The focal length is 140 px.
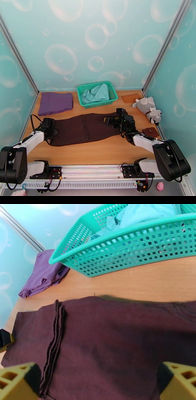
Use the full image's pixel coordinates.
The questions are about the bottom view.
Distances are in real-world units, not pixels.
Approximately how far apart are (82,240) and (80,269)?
129 millimetres

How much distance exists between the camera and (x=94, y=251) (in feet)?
0.766

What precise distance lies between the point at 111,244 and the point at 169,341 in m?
0.172

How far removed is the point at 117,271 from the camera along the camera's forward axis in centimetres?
29.4

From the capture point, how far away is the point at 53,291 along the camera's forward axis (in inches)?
16.32

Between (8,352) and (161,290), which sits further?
(8,352)

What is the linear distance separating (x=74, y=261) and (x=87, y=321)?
12.4 centimetres

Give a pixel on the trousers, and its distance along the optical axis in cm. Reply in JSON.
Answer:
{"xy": [121, 339], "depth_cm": 18.1}

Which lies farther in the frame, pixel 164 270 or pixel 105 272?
pixel 105 272

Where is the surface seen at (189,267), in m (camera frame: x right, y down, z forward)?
(0.164, -0.063, 0.195)

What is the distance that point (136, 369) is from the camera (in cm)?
14.8

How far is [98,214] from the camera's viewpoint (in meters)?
0.368

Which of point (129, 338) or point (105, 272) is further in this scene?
point (105, 272)

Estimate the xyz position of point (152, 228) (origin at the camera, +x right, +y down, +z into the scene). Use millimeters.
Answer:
(79, -108, 164)

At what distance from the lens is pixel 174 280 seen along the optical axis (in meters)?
0.202

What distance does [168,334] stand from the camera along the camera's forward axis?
14.7 centimetres

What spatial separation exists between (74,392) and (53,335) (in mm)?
124

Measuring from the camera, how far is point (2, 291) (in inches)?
24.30
